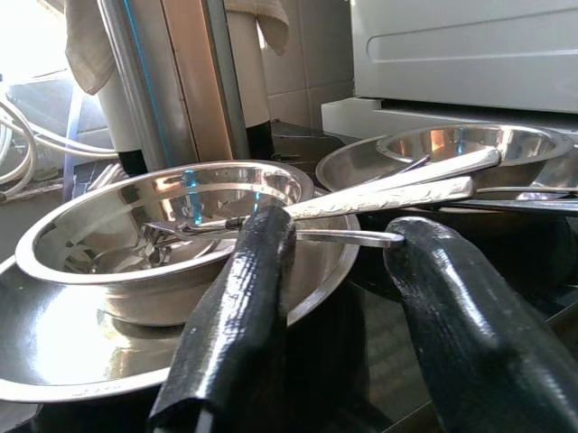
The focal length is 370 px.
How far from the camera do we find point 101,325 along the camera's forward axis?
6.97 inches

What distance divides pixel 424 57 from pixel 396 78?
49mm

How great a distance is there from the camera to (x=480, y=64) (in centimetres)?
36.6

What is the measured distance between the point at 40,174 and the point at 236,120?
1.005ft

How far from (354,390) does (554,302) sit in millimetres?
107

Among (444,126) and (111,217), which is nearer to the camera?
(111,217)

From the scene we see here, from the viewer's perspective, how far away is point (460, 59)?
0.385m

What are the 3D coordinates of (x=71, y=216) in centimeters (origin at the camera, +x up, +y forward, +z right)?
(-0.4, 19.6, -11.9)

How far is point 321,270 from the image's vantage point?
177 millimetres

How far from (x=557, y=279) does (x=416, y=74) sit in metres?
0.324

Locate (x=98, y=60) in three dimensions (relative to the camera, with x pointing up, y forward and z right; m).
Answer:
(0.161, 0.390, -0.207)

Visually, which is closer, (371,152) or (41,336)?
(41,336)

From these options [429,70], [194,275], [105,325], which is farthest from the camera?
[429,70]

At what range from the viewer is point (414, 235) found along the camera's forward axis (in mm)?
83

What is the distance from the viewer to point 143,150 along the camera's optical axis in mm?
363

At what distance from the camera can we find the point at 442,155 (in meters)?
0.291

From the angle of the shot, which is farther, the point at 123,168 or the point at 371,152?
the point at 123,168

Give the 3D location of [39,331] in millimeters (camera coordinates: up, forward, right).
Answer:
(-57, 168, -117)

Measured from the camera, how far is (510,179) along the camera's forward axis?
221 millimetres

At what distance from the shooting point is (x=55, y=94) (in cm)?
48.7

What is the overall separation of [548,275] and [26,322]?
0.845 ft

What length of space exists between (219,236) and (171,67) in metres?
0.212

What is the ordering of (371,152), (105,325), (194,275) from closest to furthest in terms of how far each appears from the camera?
(194,275) < (105,325) < (371,152)
